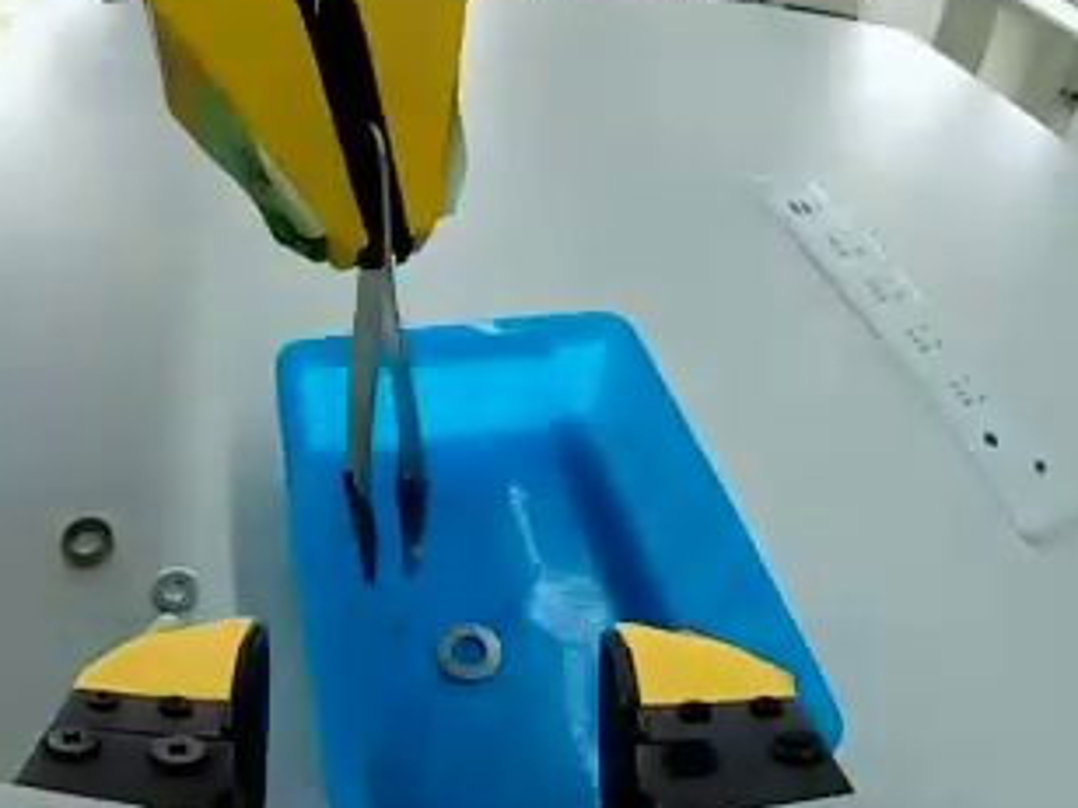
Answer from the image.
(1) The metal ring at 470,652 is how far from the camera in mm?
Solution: 205 millimeters.
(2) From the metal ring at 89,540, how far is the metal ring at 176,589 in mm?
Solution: 38 millimeters.
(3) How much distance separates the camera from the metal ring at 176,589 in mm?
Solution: 214 millimeters.
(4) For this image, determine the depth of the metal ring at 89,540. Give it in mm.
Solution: 222 millimeters.
